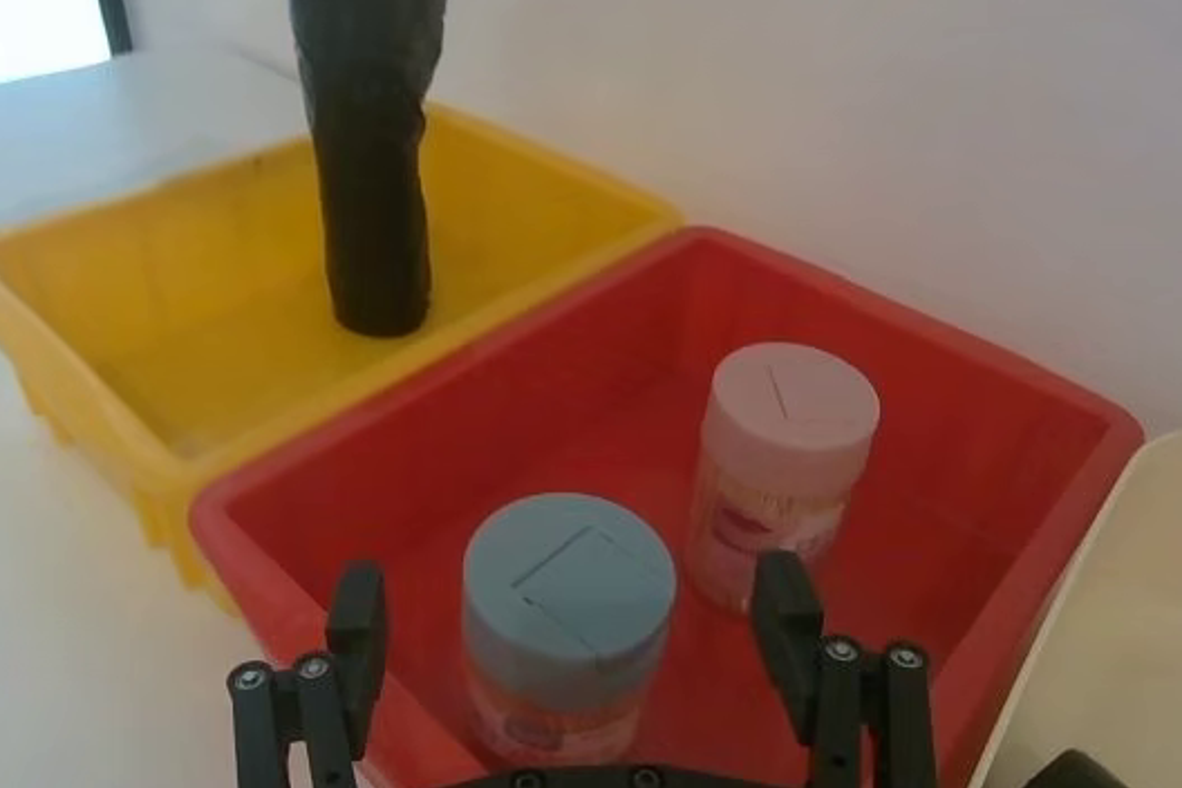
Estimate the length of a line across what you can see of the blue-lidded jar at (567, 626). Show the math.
Real span ≈ 4.4 cm
Opposite edges: (464, 626), (668, 626)
Span in pixels = 668 - 464 = 204 px
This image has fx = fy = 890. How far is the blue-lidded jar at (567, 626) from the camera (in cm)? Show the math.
Distance = focal length * real span / span in pixels = 890 * 4.4 / 204 = 19.2 cm
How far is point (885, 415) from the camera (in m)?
0.314
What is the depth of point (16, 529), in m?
0.319
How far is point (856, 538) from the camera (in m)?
0.308
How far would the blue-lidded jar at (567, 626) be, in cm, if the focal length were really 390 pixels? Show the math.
Distance = focal length * real span / span in pixels = 390 * 4.4 / 204 = 8.4 cm
